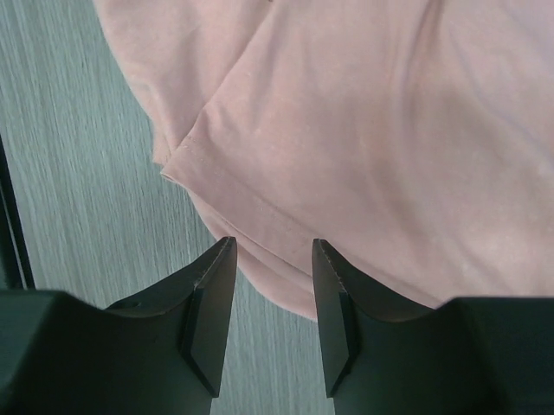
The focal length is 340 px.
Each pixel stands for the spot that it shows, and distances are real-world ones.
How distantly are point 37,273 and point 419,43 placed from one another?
11.75 inches

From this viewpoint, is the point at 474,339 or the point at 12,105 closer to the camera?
the point at 474,339

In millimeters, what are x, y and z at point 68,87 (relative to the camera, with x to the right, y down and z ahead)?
(-132, -75, 211)

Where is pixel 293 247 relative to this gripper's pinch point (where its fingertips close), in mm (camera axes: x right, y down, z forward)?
(13, 9, 81)

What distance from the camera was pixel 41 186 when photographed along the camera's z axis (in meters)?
0.226

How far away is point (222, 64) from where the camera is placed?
8.10 inches

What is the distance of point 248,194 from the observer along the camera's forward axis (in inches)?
8.80

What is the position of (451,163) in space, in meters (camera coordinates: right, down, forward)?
(0.111, -0.028, 0.216)

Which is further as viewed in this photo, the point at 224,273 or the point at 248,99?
the point at 248,99

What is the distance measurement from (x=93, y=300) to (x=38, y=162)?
0.339 ft

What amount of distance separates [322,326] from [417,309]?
0.048 meters

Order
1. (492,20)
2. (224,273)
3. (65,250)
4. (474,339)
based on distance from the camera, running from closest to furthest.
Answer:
(474,339)
(224,273)
(492,20)
(65,250)

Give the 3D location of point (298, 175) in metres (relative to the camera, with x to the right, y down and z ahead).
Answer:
(0.013, -0.021, 0.221)

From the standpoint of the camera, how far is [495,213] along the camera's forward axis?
0.223 meters

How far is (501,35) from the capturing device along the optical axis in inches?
7.80

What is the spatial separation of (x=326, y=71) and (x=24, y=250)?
0.787 feet

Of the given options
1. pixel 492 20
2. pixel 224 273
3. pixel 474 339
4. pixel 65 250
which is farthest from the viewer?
pixel 65 250

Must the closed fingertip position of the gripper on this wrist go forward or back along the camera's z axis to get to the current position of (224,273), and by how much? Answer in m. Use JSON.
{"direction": "back", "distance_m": 0.030}

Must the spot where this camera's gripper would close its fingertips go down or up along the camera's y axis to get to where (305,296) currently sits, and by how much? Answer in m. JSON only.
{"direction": "down", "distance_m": 0.045}

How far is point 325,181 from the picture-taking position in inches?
8.71

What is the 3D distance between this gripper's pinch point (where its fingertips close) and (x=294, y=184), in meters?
0.081

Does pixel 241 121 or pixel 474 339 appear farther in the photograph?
pixel 241 121

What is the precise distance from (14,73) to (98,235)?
0.113m

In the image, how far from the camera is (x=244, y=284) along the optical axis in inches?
9.45

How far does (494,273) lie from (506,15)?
6.43 inches

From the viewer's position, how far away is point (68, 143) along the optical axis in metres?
0.219

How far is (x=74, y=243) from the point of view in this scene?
235 millimetres
